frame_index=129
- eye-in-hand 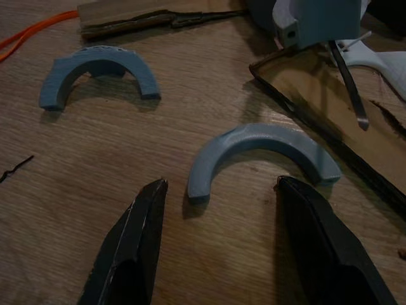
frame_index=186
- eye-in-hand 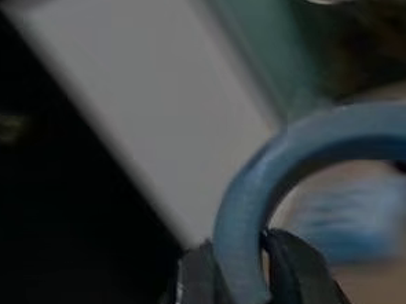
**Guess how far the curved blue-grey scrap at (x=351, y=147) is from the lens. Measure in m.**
0.111 metres.

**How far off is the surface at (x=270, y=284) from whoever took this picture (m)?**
0.096 metres.

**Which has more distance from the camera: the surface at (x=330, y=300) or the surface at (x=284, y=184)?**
The surface at (x=284, y=184).

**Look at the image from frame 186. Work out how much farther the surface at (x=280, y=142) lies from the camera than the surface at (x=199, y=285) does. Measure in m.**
0.023 metres.

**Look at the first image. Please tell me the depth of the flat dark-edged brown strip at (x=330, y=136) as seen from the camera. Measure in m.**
0.123 metres.

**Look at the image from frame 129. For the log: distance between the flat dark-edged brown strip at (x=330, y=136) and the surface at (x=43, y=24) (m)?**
0.212 metres.

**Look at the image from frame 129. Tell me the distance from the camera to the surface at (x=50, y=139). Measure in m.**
0.133 metres.

